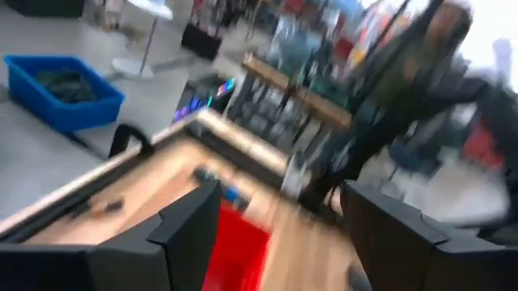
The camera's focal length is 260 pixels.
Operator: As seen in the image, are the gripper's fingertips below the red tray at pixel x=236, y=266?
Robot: No.
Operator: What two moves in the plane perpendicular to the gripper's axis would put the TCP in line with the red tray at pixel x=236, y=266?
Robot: The gripper should go 0.051 m to the left and 0.278 m down.
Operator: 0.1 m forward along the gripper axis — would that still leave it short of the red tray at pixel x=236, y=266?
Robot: Yes
